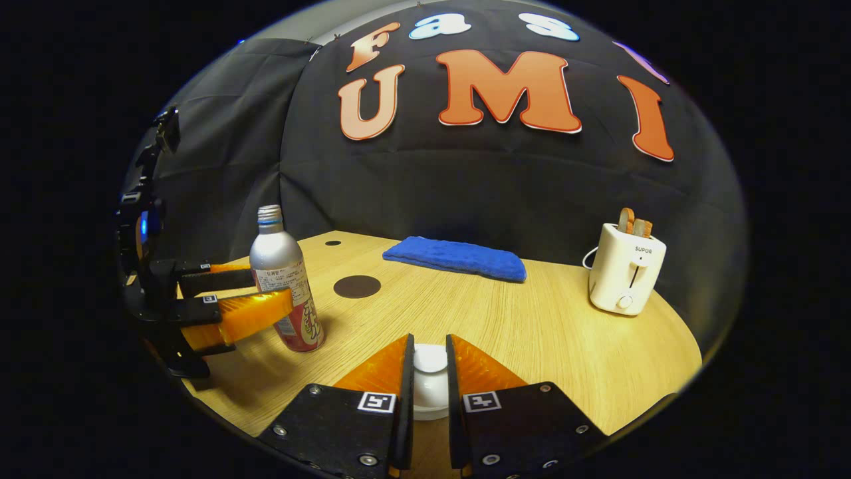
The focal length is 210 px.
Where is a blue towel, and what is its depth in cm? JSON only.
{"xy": [433, 253], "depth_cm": 51.8}
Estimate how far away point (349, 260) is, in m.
0.51
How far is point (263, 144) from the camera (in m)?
0.57
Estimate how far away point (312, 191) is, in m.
0.76
